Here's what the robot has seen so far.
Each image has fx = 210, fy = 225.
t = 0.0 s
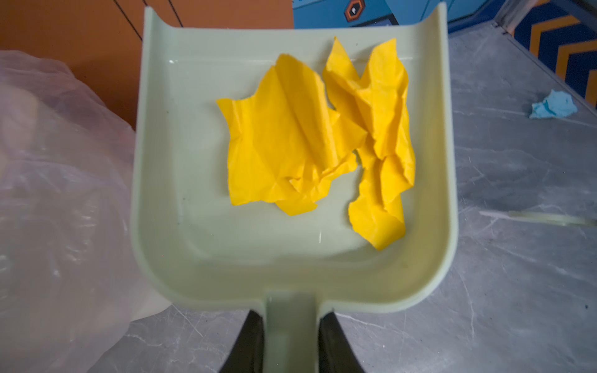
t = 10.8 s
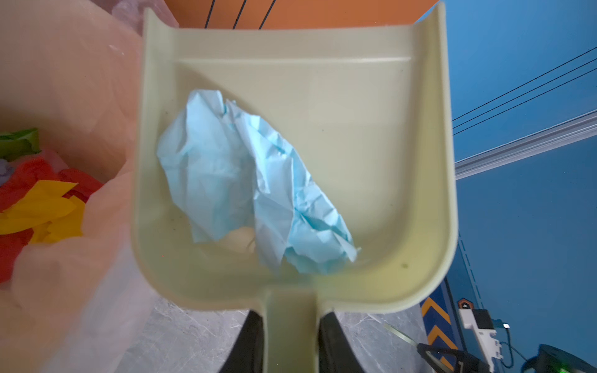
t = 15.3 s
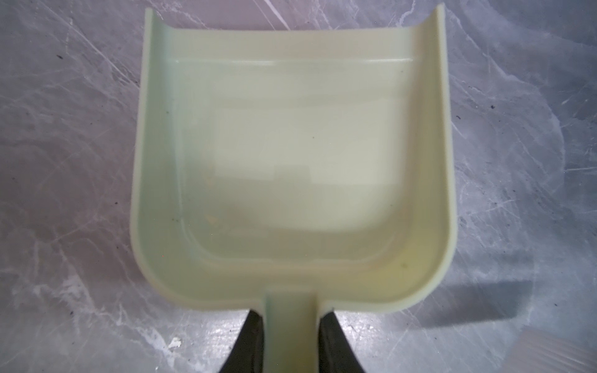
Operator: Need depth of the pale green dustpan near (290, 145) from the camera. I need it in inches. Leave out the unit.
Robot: 4.3
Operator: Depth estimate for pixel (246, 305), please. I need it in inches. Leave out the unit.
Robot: 2.9
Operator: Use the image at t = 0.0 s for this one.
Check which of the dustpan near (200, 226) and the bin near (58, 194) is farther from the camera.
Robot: bin
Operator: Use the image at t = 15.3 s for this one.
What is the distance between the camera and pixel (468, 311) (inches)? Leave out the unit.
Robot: 6.7
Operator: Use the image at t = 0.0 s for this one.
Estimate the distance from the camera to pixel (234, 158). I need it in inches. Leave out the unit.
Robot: 4.2
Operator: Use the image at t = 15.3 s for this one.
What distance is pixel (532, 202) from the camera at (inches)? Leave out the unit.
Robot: 7.4
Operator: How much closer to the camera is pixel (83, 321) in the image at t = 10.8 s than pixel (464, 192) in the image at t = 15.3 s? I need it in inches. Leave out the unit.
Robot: 3.6
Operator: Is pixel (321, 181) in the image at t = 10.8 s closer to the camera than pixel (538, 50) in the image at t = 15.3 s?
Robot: yes
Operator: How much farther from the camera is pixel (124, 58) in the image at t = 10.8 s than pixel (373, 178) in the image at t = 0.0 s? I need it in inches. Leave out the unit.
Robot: 1.5
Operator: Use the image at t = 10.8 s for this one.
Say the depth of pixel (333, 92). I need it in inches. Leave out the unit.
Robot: 3.9
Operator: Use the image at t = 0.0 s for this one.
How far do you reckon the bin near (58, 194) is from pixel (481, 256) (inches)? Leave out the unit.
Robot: 20.8
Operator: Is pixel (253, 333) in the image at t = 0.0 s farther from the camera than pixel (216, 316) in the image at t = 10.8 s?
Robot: no
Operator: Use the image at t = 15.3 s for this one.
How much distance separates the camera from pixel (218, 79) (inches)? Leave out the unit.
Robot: 4.2
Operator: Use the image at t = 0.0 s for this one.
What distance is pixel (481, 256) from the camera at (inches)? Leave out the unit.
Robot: 13.4
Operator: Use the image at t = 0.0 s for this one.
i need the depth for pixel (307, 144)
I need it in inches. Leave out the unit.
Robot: 4.1
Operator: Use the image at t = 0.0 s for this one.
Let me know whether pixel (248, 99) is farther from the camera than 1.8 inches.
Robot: yes
